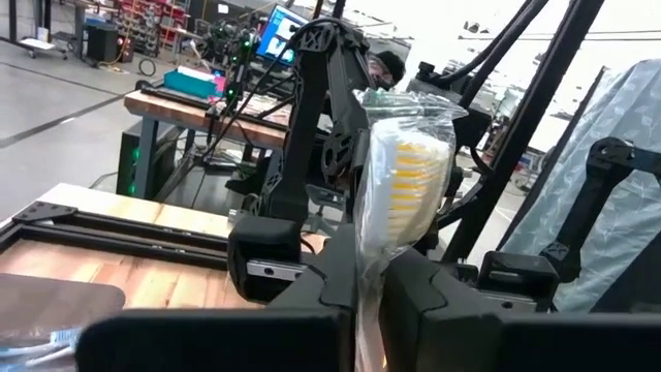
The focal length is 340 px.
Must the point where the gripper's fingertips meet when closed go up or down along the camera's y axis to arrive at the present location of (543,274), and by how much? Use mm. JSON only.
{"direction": "down", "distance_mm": 28}

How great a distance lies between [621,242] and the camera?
1818 millimetres

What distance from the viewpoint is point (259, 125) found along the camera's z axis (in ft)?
5.456

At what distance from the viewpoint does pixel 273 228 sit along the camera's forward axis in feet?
0.673

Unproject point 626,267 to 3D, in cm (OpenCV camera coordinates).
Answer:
(158.9, 42.3, 178.8)

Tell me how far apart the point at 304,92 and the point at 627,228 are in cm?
213.5

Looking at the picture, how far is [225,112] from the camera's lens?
1521 millimetres

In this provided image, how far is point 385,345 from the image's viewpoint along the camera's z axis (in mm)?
81

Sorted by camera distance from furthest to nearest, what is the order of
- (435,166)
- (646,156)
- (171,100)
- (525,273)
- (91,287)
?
(171,100), (646,156), (91,287), (525,273), (435,166)

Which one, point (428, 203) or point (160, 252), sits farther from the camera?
point (160, 252)

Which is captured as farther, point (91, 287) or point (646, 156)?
point (646, 156)

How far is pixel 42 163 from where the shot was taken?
2.311 metres

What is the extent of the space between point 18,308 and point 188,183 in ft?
7.078

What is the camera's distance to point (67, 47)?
15.441 feet

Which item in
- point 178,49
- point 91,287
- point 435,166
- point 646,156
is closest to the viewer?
point 435,166

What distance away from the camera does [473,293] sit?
0.064 metres

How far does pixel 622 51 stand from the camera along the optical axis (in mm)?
3327

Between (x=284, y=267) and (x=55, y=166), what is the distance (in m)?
2.862

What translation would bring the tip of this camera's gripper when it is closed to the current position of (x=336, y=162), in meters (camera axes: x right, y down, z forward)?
(-0.007, -0.043, 0.204)

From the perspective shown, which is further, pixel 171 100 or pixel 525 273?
pixel 171 100

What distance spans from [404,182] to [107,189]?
8.850 ft

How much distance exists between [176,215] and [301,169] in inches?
12.51

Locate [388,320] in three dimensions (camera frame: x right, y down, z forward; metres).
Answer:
(0.013, 0.030, 0.077)

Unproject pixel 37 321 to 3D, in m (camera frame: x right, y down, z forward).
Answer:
(-0.319, 0.144, 0.358)

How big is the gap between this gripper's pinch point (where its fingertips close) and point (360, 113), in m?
0.263

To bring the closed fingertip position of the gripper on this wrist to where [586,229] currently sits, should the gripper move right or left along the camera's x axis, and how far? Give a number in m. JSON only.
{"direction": "right", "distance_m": 0.519}

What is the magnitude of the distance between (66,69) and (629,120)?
5985mm
